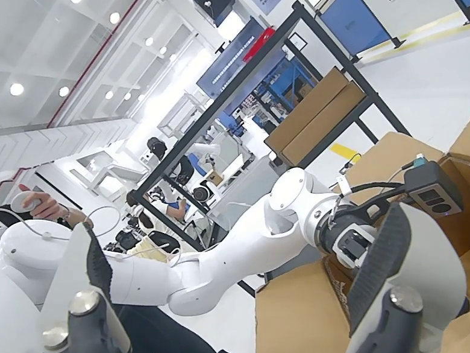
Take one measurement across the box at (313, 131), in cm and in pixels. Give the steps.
Actual span ≈ 30.5 cm
Edges: (286, 159), (358, 87)
Apparent span = √((358 − 286)² + (159 − 87)²) = 102 px
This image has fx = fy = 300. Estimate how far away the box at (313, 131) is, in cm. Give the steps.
Depth = focal length × actual span ÷ apparent span = 300 × 30.5 ÷ 102 = 89.7 cm
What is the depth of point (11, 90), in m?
4.136
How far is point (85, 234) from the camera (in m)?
0.106
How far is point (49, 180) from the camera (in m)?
4.336
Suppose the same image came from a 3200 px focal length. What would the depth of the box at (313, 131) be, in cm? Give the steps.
Depth = focal length × actual span ÷ apparent span = 3200 × 30.5 ÷ 102 = 956.9 cm
